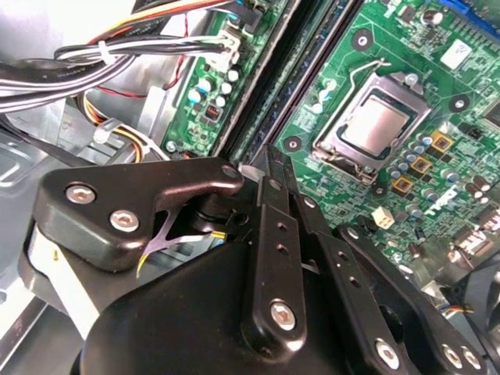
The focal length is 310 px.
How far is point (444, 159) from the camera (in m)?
0.21
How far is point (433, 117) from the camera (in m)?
0.20
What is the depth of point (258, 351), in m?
0.06
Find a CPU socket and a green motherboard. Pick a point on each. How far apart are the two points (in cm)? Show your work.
CPU socket: at (363, 134), depth: about 20.1 cm
Green motherboard: at (410, 76), depth: about 18.2 cm
Offset in the image plane: about 3.8 cm
Depth offset = 20.1 - 18.2 = 1.9 cm
Total distance = sqrt(offset in the image plane^2 + depth offset^2) = sqrt(3.8^2 + 1.9^2) = 4.2 cm
